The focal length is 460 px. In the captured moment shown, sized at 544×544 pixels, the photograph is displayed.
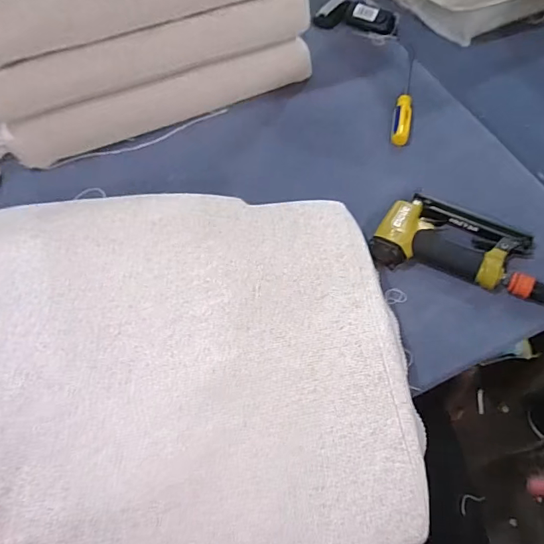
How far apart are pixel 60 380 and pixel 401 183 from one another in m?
0.505

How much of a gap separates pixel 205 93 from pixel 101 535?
653 mm

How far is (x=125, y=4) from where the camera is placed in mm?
644

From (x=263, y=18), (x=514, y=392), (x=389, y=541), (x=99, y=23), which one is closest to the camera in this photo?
(x=389, y=541)

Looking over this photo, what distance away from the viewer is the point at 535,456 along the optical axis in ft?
3.773

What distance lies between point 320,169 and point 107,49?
350 millimetres

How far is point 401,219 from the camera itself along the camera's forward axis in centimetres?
60.0

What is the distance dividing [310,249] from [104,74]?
1.437 feet

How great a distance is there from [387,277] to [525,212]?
0.232 m

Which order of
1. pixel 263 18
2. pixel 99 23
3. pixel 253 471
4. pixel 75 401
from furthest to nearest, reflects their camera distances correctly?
1. pixel 263 18
2. pixel 99 23
3. pixel 75 401
4. pixel 253 471

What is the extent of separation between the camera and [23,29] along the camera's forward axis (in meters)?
0.643

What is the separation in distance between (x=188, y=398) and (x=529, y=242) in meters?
0.464

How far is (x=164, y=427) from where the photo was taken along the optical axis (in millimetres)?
452

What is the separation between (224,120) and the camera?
81.5cm

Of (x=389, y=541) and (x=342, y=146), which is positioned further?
(x=342, y=146)

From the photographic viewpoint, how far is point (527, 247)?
56.8 cm

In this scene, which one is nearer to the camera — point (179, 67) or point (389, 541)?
point (389, 541)

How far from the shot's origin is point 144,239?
57.4cm

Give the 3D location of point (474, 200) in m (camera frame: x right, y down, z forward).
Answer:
(0.310, -0.109, 0.644)

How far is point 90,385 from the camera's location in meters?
0.483

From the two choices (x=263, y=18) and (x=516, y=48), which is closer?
(x=263, y=18)

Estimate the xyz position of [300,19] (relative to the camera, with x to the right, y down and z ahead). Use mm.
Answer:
(52, -440, 760)

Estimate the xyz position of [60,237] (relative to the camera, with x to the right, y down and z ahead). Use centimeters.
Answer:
(-23.8, -4.5, 59.0)
